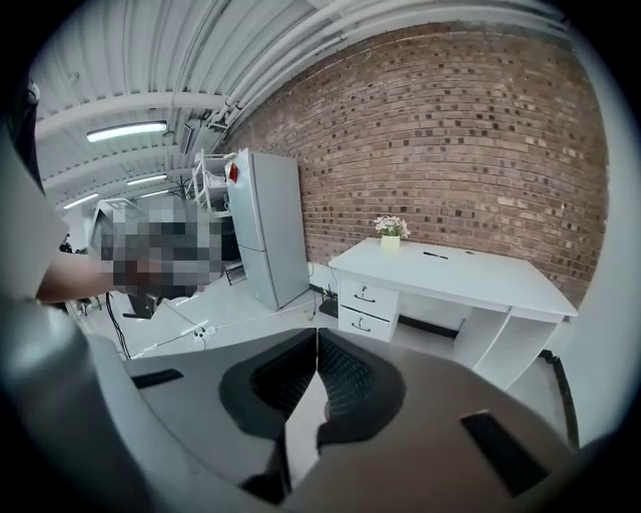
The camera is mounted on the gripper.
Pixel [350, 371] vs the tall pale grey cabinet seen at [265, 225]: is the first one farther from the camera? No
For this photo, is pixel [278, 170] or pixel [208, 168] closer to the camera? Pixel [278, 170]
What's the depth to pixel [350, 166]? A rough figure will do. 1.2 m
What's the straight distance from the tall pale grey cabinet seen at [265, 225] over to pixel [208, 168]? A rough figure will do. 2.0 m
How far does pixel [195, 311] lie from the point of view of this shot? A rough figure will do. 1.5 m
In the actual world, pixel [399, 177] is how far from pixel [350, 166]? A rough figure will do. 0.4 m
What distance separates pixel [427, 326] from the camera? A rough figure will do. 1.1 m
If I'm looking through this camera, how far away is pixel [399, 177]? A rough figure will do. 1.0 m
